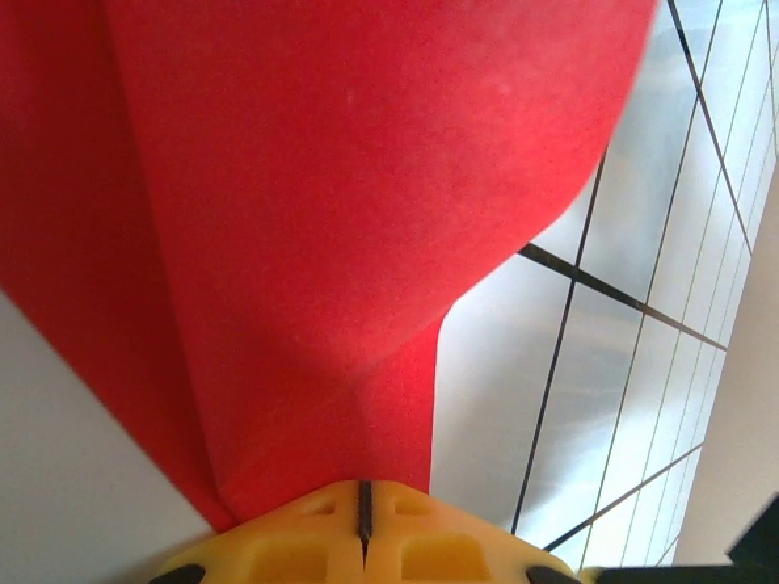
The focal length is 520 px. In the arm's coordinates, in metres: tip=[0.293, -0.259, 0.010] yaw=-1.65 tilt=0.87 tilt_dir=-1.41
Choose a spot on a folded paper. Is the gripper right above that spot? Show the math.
Folded paper: at (333, 197)
Spot straight below the gripper: (348, 498)
Gap right in the picture ≈ -0.007 m
Gap up in the picture ≈ 0.055 m
Picture right, in the arm's axes = (cos(yaw), sin(yaw)) = (cos(-1.65), sin(-1.65)) = (-0.079, -0.997)
Picture up, in the arm's axes = (-sin(yaw), cos(yaw)) = (0.997, -0.079)
Move = gap right × picture right + gap up × picture up = -0.007 × (-0.079, -0.997) + 0.055 × (0.997, -0.079) = (0.055, 0.003) m
New position = tip + move = (0.293, -0.259) + (0.055, 0.003) = (0.348, -0.256) m
Length of the move = √(0.055² + 0.003²) = 0.055 m
Lined up (within 0.02 m)? 0.055 ≥ 0.02, so no
